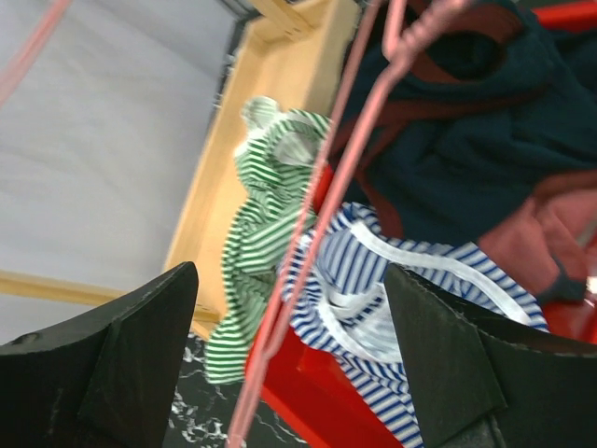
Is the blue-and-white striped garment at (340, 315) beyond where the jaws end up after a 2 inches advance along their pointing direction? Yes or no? yes
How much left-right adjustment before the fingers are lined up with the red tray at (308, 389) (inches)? right by 0.5 inches
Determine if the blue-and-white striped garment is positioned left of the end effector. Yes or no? no
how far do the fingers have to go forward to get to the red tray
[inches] 1.9 inches
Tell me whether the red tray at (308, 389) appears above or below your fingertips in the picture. below
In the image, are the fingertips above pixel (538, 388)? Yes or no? yes
